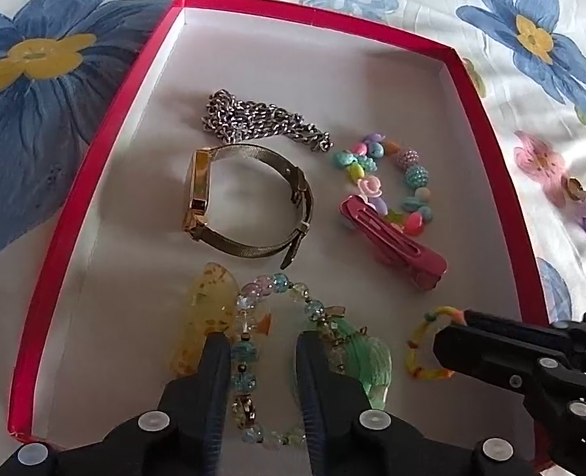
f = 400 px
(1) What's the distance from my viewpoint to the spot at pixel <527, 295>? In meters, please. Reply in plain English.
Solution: 0.176 meters or so.
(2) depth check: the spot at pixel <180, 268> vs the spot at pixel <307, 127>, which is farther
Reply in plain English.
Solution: I'd go with the spot at pixel <307, 127>.
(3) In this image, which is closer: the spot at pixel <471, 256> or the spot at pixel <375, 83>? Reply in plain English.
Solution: The spot at pixel <471, 256> sits closer.
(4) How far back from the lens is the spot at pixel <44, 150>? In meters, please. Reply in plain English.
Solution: It's about 0.169 meters away.
